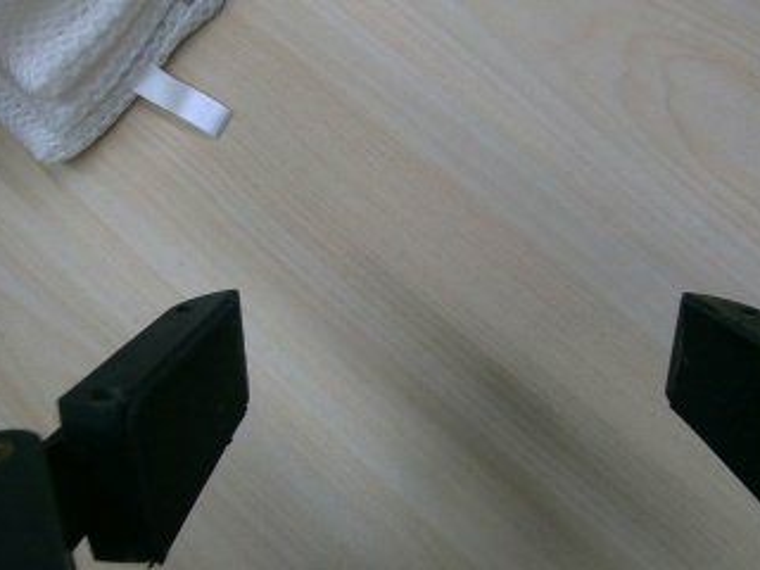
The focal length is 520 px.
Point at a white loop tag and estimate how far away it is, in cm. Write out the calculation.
Position in the image: (160, 89)
Endpoints: (140, 76), (225, 124)
Apparent size = sqrt((225 - 140)^2 + (124 - 76)^2) = 98 px
Actual size: about 3.3 cm
Depth = focal length * actual size / apparent size = 520 * 3.3 / 98 = 17.5 cm
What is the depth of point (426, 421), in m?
0.151
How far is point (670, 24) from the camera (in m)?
0.157
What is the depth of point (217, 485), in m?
0.155
